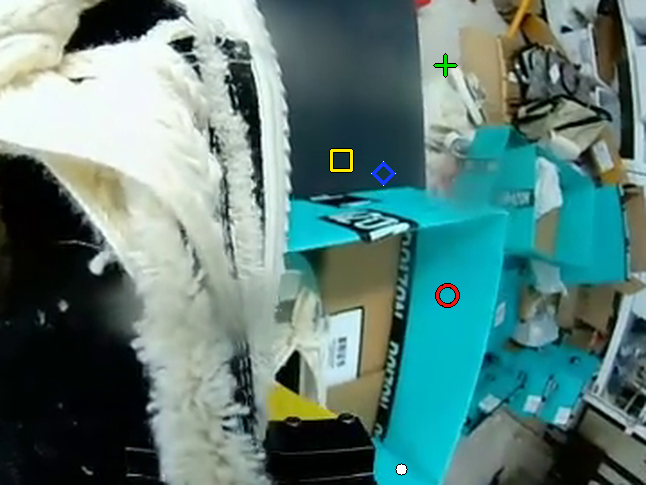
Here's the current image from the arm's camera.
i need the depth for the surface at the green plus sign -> That's 140 centimetres.
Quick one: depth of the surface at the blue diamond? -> Somewhere near 45 centimetres.
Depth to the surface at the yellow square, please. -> Maybe 42 centimetres.
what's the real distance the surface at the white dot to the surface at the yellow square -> 44 centimetres or so.
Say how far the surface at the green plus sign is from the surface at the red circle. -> Looks like 131 centimetres.
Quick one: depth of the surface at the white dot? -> Depth: 48 centimetres.
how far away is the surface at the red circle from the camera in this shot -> Looks like 43 centimetres.
